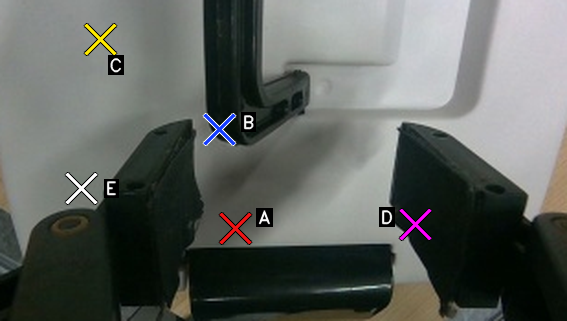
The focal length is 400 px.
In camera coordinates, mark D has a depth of 3.7 inches.
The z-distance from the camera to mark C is 4.1 inches.
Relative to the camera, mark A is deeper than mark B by 2.2 inches.
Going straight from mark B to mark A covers 2.5 inches.
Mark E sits 4.5 inches from the camera.
